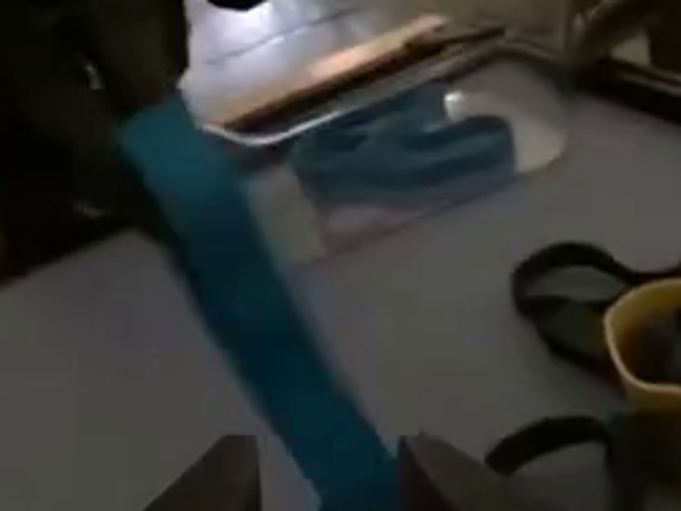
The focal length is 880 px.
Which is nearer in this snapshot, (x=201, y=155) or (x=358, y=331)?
(x=201, y=155)

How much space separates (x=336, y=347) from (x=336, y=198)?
149 mm

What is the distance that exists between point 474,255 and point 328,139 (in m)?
0.164

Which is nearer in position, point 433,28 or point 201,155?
point 201,155

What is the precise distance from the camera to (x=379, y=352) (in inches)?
16.27

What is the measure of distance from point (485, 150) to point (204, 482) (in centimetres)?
47.0

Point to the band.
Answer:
(244, 304)

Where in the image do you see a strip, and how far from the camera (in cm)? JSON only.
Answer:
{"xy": [190, 209], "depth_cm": 19.2}

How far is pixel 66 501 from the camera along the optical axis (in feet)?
1.226

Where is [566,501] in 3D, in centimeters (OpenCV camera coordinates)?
(7.8, 8.6, 30.9)

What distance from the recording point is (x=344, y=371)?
408 millimetres

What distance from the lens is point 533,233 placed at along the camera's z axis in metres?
0.469

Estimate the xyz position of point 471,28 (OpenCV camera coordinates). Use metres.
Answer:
(0.100, -0.176, 0.717)

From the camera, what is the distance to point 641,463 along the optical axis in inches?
11.77

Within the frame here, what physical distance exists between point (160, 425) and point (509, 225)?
21.2 centimetres

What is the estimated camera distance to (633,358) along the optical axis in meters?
0.327

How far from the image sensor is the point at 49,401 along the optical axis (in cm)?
44.7

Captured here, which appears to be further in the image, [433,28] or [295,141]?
[433,28]

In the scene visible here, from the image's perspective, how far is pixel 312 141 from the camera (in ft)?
1.933
